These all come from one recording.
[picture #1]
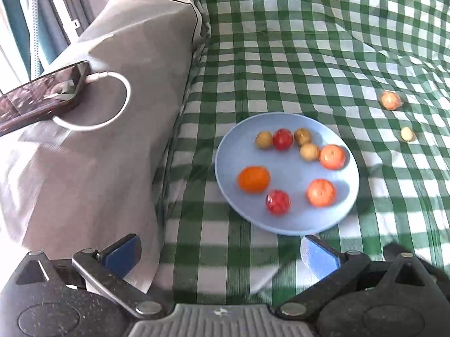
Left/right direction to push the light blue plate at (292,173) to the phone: left.
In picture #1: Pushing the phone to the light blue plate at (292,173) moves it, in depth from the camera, farther
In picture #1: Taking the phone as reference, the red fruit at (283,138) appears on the right side in the photo.
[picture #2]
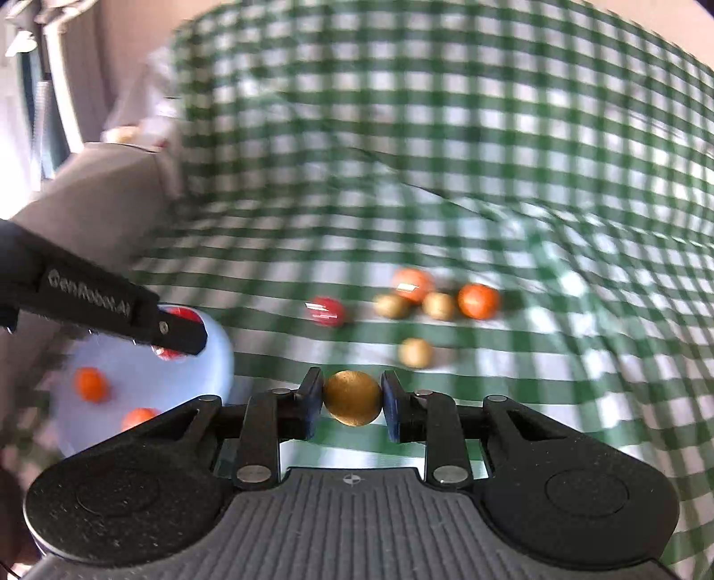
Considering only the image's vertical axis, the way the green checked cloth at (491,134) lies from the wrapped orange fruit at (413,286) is up.
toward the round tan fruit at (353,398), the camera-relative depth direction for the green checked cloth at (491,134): closer
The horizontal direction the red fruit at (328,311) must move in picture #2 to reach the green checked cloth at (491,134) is right.
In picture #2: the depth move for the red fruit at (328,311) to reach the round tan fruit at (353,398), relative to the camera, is closer
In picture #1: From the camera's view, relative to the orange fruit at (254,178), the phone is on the left.
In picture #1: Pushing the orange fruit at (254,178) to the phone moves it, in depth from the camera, closer
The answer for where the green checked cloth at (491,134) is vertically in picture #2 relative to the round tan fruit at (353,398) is up.
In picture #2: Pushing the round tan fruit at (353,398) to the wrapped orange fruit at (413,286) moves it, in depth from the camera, farther
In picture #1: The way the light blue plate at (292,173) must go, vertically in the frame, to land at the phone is up.
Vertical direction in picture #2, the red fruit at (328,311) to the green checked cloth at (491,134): up.
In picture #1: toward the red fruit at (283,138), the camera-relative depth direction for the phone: farther
